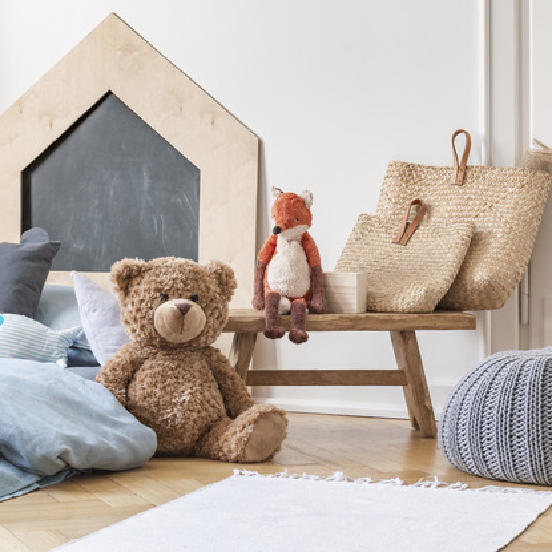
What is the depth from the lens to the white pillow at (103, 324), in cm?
271.9
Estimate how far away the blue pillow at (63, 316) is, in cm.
300.6
